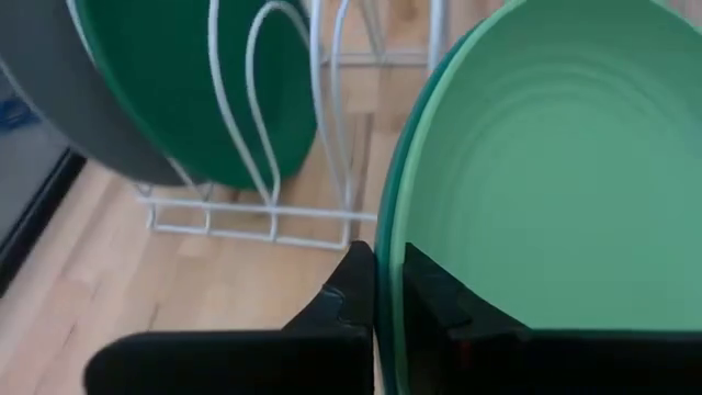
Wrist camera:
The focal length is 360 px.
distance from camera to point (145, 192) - 15.6 inches
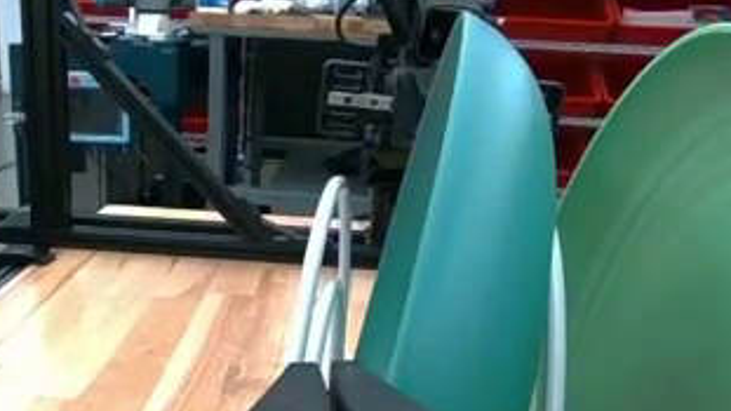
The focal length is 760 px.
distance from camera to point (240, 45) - 106.7 inches
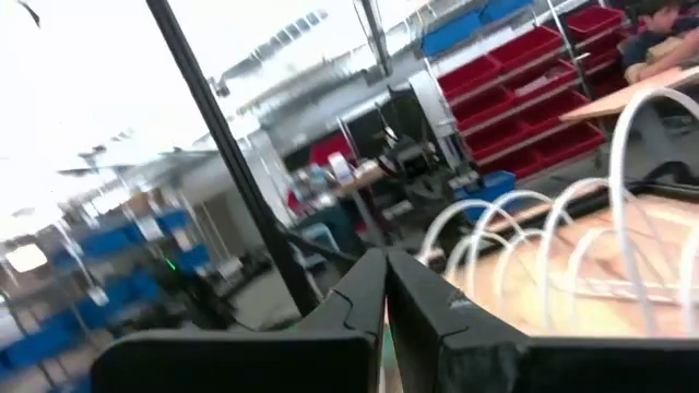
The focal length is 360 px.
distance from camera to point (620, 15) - 132.2 inches
